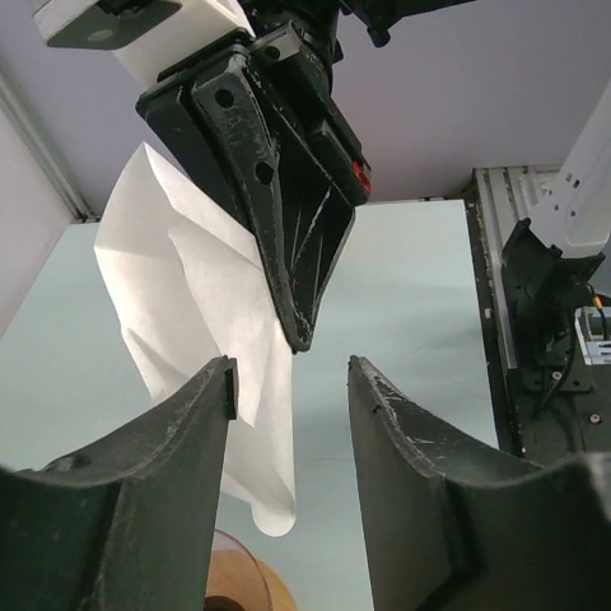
closest to claw, the coffee filter or the dripper	coffee filter
